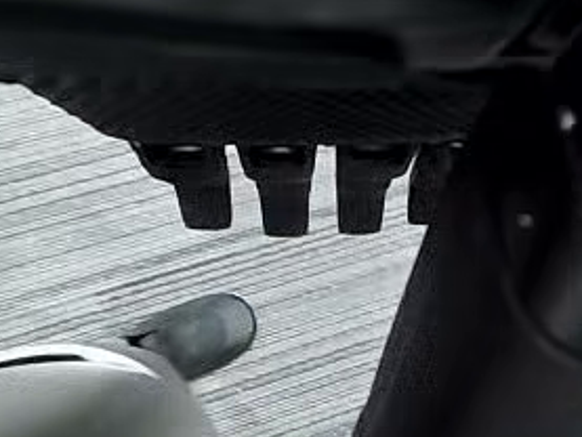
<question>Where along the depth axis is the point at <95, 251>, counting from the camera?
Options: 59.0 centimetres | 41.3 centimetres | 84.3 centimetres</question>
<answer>59.0 centimetres</answer>
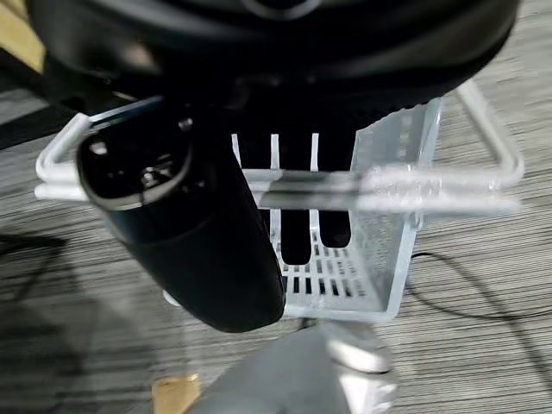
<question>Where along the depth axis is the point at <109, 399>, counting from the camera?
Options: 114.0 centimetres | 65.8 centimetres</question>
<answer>65.8 centimetres</answer>
